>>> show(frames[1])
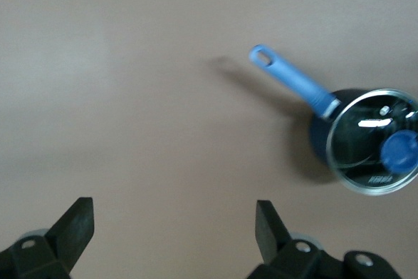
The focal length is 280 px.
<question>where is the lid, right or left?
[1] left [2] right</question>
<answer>[2]</answer>
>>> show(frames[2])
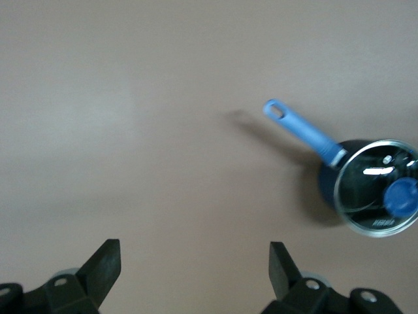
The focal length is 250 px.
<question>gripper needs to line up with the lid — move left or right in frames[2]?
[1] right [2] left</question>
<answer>[1]</answer>
